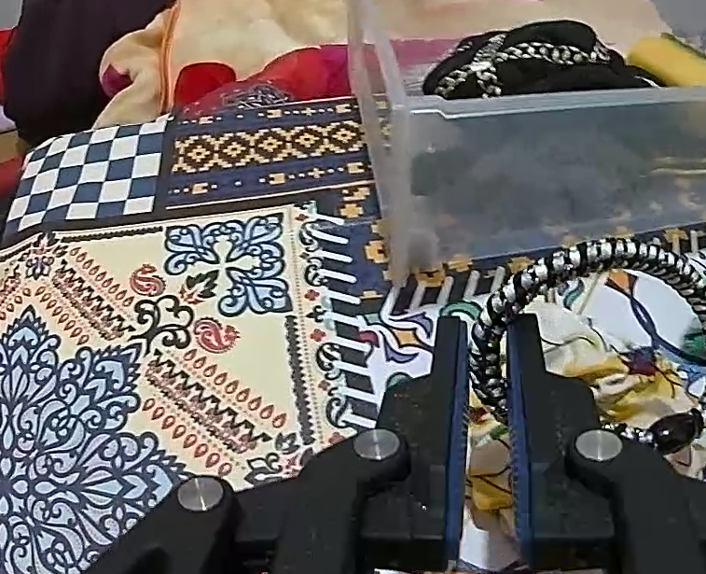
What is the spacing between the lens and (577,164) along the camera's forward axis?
7.04 inches

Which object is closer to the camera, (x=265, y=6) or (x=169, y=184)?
(x=169, y=184)

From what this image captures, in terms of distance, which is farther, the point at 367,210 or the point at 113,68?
the point at 113,68

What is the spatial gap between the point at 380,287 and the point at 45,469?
0.141 m

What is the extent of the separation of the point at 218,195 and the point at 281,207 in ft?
0.102

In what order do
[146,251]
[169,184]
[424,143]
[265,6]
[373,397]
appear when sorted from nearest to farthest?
[424,143] < [373,397] < [146,251] < [169,184] < [265,6]

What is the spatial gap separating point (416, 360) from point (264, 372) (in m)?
0.051

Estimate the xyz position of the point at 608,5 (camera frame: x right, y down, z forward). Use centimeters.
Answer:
(14.7, -16.6, 28.4)

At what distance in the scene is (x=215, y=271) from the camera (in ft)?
0.723

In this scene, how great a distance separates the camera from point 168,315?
20.8 cm

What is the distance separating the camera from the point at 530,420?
3.41 inches

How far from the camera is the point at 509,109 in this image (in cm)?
15.6

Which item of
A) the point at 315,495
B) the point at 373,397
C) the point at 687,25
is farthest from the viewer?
the point at 687,25

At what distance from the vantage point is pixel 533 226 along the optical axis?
0.203 metres

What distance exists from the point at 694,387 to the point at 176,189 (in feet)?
0.747

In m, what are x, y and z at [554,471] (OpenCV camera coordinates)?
(0.027, 0.027, 0.075)

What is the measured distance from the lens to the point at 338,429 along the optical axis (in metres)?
0.176

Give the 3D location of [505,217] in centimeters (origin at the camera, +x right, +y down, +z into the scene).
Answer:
(5.3, -2.4, 19.5)

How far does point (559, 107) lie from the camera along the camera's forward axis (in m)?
0.157

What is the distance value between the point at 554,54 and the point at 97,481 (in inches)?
8.48

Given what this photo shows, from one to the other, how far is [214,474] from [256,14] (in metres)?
0.640

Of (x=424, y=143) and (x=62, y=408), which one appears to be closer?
(x=424, y=143)

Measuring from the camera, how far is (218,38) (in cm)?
62.0
